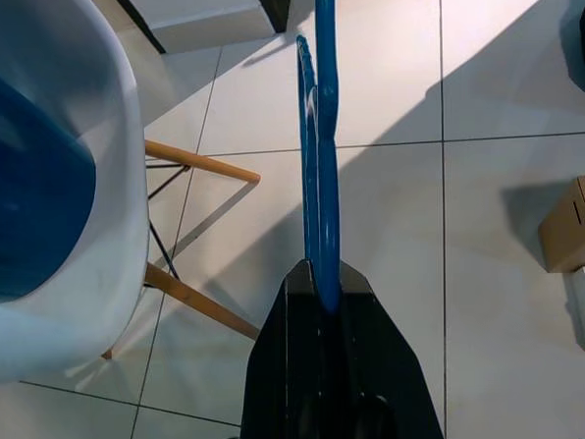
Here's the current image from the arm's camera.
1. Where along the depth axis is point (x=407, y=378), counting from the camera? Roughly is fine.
7 cm
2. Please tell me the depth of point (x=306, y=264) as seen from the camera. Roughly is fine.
9 cm
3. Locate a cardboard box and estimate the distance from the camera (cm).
(x=573, y=220), 54 cm
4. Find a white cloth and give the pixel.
Not in frame
